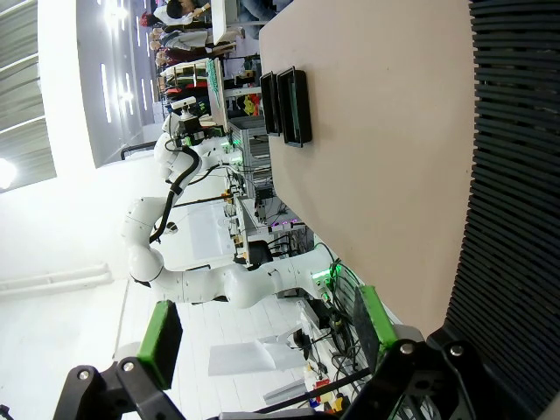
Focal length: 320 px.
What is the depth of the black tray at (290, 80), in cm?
77.0
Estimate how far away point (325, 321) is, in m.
1.219
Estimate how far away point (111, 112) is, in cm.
427.6
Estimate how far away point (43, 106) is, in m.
3.032
